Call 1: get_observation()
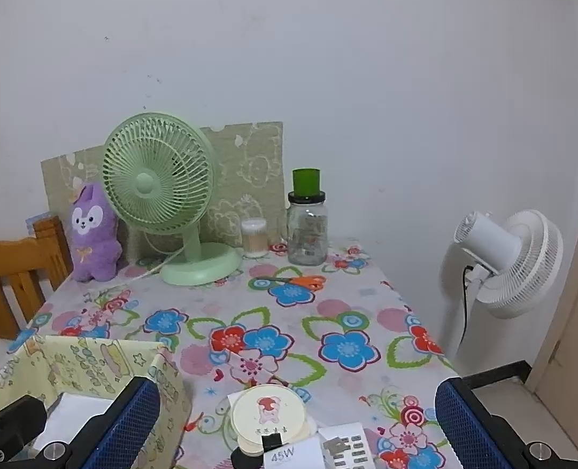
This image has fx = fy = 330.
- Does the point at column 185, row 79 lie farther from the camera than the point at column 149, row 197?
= Yes.
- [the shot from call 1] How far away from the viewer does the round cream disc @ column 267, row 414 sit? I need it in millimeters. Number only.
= 276
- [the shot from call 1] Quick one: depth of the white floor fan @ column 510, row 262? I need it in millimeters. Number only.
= 643
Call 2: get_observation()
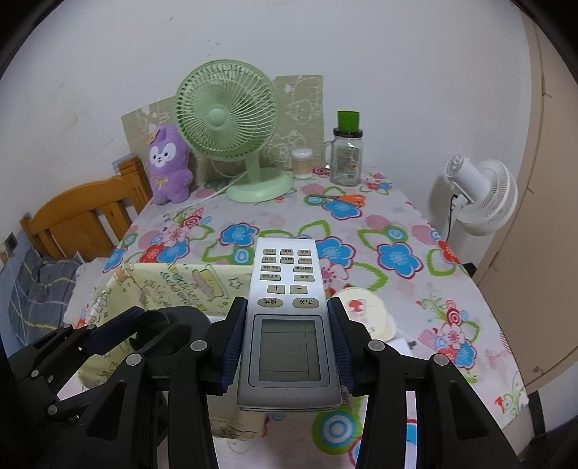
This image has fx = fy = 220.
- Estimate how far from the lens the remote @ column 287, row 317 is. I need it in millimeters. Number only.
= 107
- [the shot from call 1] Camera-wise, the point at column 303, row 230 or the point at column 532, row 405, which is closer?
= point at column 303, row 230
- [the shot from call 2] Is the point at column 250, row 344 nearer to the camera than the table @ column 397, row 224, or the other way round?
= point at column 250, row 344
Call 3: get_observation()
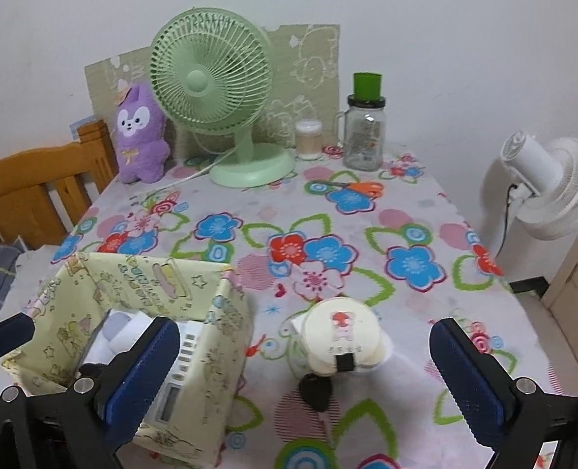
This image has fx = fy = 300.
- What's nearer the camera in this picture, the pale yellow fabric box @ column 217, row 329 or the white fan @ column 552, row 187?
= pale yellow fabric box
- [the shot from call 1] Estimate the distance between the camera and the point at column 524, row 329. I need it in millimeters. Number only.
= 1020
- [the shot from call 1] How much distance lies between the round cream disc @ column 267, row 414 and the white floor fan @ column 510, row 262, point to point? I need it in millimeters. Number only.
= 660
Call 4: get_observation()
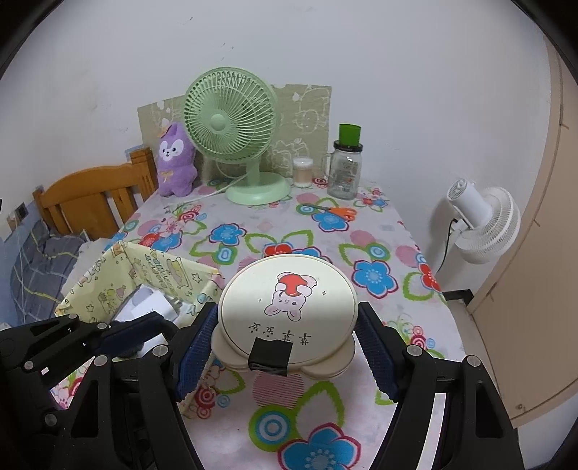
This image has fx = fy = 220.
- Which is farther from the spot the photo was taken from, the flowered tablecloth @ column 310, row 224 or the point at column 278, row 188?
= point at column 278, row 188
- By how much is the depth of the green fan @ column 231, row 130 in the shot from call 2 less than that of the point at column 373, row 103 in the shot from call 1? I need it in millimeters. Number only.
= 340
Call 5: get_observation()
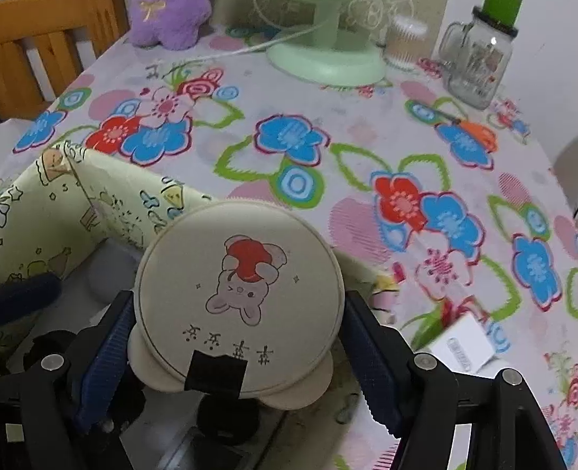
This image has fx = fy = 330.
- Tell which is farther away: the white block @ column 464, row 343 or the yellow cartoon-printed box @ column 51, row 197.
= white block
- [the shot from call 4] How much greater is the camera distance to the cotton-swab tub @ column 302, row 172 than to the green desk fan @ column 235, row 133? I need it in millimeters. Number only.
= 190
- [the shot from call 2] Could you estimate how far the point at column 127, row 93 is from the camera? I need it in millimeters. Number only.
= 401
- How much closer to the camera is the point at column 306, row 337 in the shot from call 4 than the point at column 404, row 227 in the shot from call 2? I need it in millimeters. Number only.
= 296
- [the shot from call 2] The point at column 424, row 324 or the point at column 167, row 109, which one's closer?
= point at column 424, row 324
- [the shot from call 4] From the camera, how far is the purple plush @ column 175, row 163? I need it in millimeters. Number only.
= 522
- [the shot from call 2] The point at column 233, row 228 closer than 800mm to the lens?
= Yes.
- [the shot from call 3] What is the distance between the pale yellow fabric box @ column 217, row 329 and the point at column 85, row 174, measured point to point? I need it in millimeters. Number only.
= 734
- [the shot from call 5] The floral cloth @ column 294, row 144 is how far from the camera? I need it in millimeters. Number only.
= 302
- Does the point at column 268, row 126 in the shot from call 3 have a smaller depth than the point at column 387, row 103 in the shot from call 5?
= No.
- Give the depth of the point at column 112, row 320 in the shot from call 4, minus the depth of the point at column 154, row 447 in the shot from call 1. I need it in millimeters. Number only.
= 37
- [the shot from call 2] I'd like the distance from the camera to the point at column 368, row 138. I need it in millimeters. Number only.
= 581
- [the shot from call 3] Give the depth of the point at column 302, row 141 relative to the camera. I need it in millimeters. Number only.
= 600
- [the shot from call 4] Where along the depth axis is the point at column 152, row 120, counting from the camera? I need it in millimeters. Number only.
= 519
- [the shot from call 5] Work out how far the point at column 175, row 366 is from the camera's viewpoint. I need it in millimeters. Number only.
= 90
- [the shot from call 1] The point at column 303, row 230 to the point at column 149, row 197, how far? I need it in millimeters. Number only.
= 290
